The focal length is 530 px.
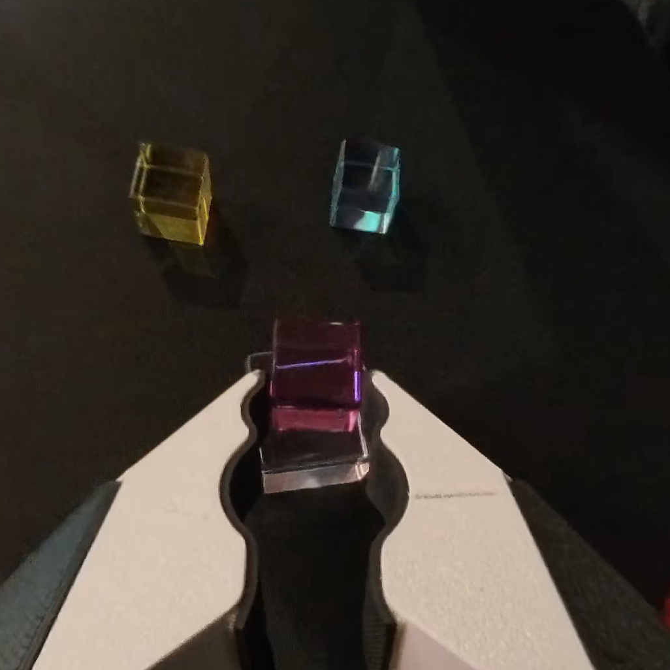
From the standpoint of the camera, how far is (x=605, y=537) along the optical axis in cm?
18.8

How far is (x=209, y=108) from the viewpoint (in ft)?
0.841

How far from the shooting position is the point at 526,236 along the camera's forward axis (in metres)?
0.252

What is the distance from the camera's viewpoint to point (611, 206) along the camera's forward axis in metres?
0.269

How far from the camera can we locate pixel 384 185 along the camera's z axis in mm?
226

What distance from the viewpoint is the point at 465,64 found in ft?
0.946

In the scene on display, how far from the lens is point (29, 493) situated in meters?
0.175

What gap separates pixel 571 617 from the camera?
0.066 m

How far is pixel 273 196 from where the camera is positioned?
0.242 metres
